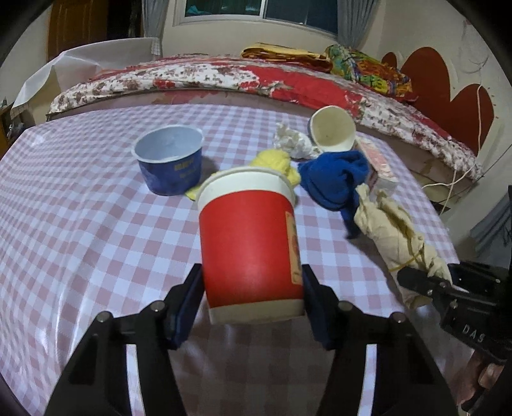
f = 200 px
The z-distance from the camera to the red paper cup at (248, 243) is 9.1 cm.
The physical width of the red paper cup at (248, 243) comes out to 5.3 cm.
